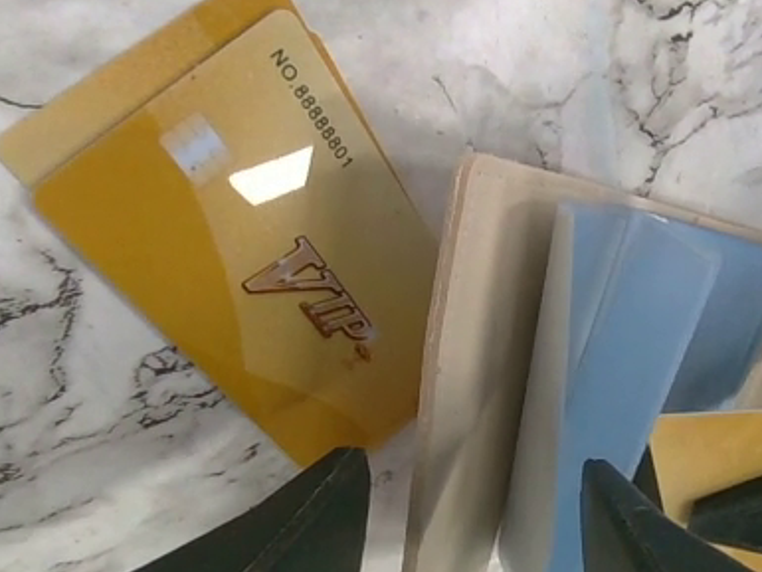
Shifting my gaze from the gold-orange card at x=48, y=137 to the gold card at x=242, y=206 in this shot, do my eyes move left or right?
right
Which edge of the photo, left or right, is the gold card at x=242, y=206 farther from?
right
